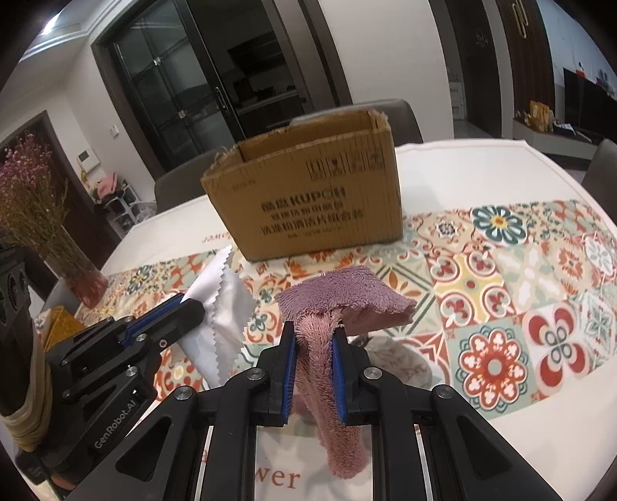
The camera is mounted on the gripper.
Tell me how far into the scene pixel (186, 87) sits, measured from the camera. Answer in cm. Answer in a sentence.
The z-distance from the camera to pixel (186, 87) is 118.1 centimetres.
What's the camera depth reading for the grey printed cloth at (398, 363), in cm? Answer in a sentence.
Seen from the camera, the grey printed cloth at (398, 363) lies at a depth of 18.0 centimetres.
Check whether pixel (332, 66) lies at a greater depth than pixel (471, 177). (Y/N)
Y
